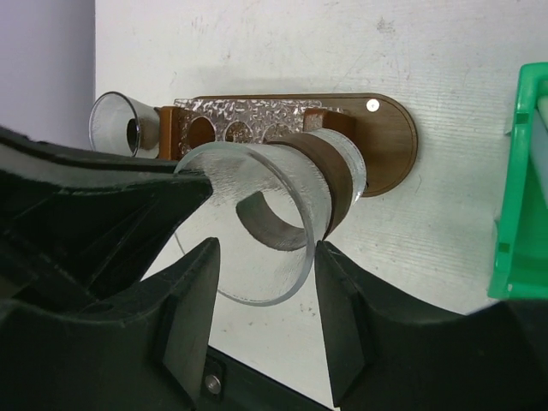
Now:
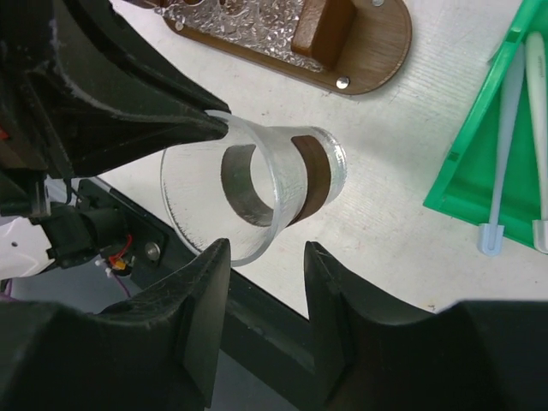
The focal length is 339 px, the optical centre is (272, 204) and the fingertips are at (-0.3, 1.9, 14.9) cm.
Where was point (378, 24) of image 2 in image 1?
[380, 127]
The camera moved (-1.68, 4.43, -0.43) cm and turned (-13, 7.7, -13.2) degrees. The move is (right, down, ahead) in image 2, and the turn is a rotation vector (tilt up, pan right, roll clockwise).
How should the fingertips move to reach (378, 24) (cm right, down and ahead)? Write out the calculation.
Match in image 1: (380, 127)
Lens distortion: small
Corrected for the turn = (380, 127) rotated by (13, -7.7, 13.2) degrees = (362, 69)
Shift in y = 69 − 24 = 45 px
Pixels from centre = 69 − 204 = -135 px
Depth = (focal length × move down − pixels from centre × move ahead) ÷ shift = (339 × 4.43 − (-135) × (-0.43)) ÷ 45 = (1501.77 − 58.05) ÷ 45 = 1443.72 ÷ 45 = 32.1 cm
Right of the camera ≈ 10.1 cm
Down from the camera ≈ -17.3 cm
From the fingertips = (right, down, depth) − fingertips = (10.1, -17.3, 32.1) − (-0.3, 1.9, 14.9) = (10.4, -19.2, 17.2) cm
Would closing now pinch that exact spot? no
